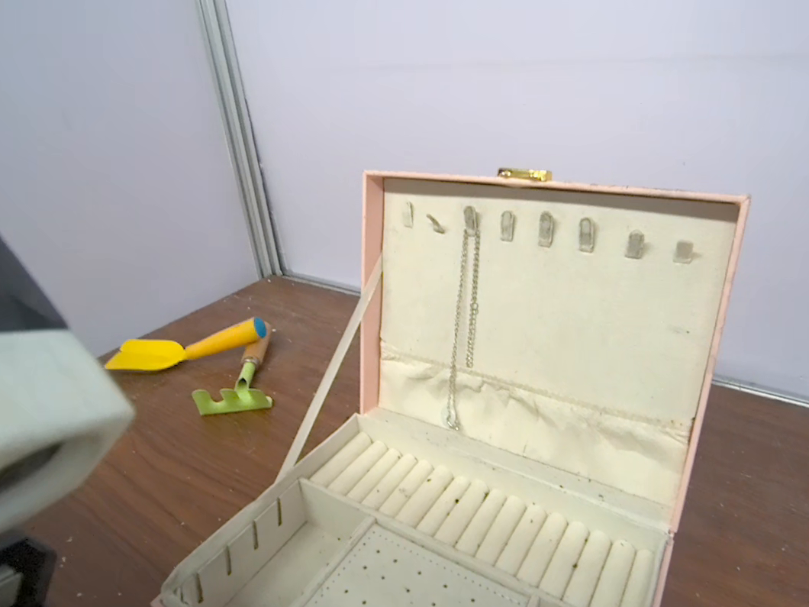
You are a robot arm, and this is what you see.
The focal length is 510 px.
The lid seen at (543, 327): how wide?
a: 12.9 cm b: 23.3 cm
Answer: b
Is the yellow scoop seen at (141, 353) farther from the camera than the lid seen at (543, 327), or is it the other way around?
a: the lid b: the yellow scoop
Answer: b
